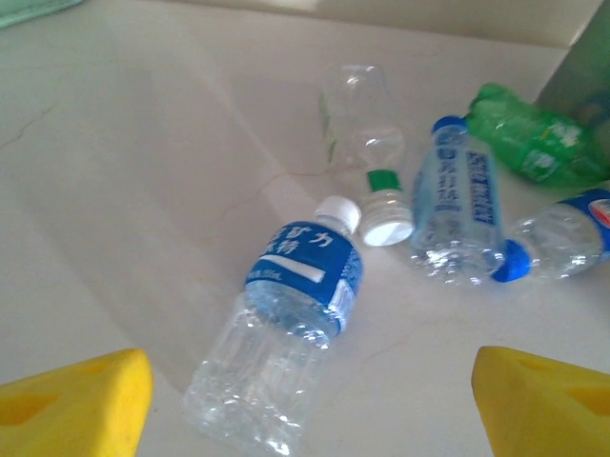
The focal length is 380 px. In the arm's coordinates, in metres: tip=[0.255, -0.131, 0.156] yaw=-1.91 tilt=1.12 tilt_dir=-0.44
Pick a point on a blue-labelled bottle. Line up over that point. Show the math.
Blue-labelled bottle: pixel (295, 324)
Going straight down, the gripper lands at: (262, 447)
Error right in the picture ≈ 0.010 m
Error up in the picture ≈ 0.050 m
Picture right, in the arm's axes = (cos(yaw), sin(yaw)) = (cos(-1.91), sin(-1.91)) = (-0.333, -0.943)
Picture up, in the arm's axes = (-sin(yaw), cos(yaw)) = (0.943, -0.333)
Move = error right * picture right + error up * picture up = 0.010 * (-0.333, -0.943) + 0.050 * (0.943, -0.333) = (0.044, -0.026) m
Target = tip + move = (0.255, -0.131) + (0.044, -0.026) = (0.299, -0.157) m
Length of the move = sqrt(0.044^2 + (-0.026)^2) = 0.051 m
Lined up to begin with (within 0.02 m)? 0.051 >= 0.02, so no
